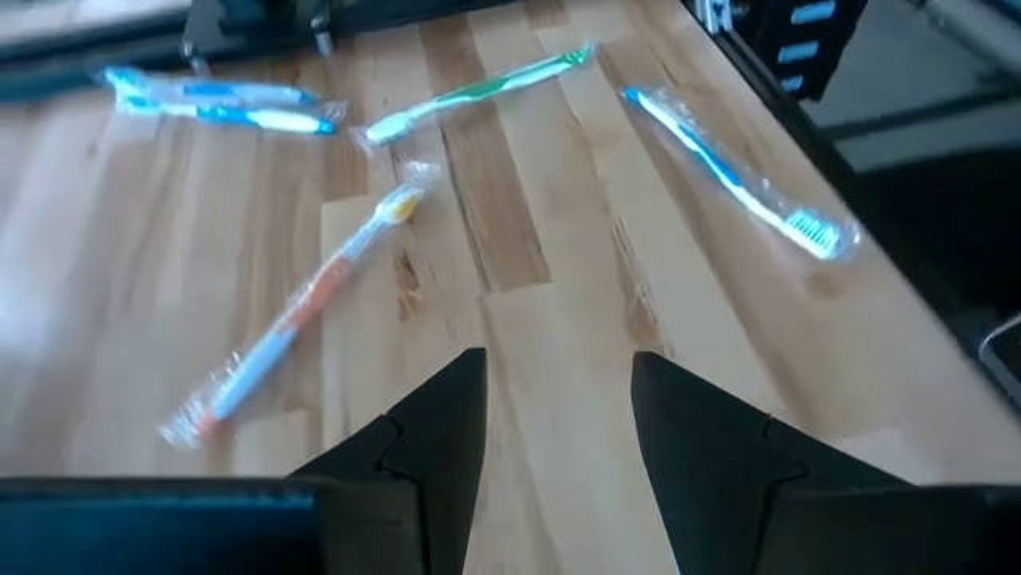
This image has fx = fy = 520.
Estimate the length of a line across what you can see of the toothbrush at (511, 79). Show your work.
Physical size ≈ 19.8 cm
Endpoints: (363, 138), (594, 47)
Size in pixels = √((594 - 363)² + (138 - 47)²) = 248 px
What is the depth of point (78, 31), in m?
0.47
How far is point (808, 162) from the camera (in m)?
0.33
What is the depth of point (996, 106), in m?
1.59
